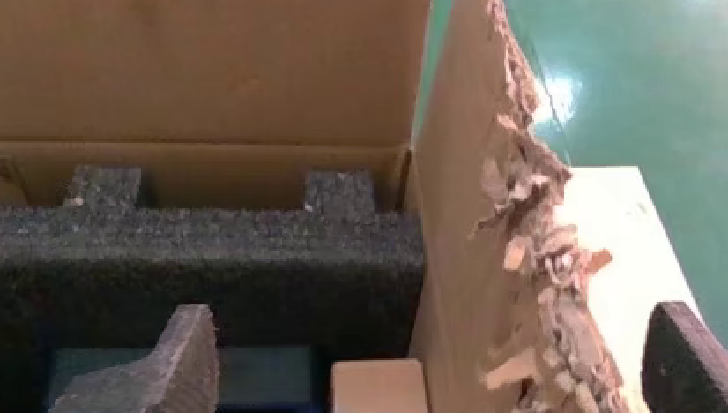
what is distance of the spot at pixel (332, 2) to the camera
0.403 m
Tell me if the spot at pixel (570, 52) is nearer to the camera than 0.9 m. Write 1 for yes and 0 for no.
0
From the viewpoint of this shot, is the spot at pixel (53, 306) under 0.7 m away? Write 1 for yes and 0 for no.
1
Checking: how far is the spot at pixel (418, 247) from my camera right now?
0.423 m
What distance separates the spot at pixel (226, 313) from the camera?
0.427 m
